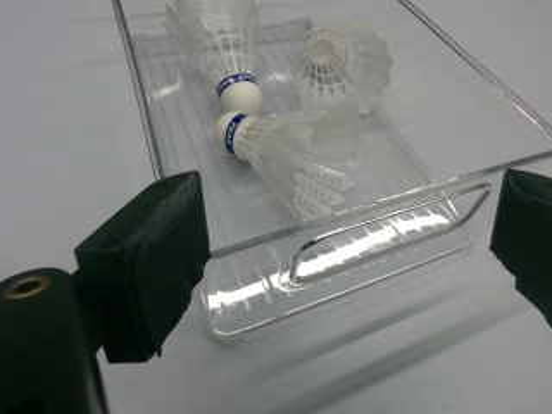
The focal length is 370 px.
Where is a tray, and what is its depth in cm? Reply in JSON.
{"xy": [454, 130], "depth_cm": 27.4}
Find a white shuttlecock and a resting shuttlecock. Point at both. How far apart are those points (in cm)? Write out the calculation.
White shuttlecock: at (351, 81), depth ≈ 25.9 cm
Resting shuttlecock: at (297, 145), depth ≈ 16.2 cm
Difference in the image plane ≈ 6.7 cm
Depth difference = 25.9 − 16.2 = 9.7 cm
Straight-line distance = √(difference in the image plane² + depth difference²) = √(6.7² + 9.7²) = 11.8 cm
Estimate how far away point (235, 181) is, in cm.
21.5
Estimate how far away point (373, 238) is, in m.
0.205
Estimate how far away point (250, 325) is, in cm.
16.7
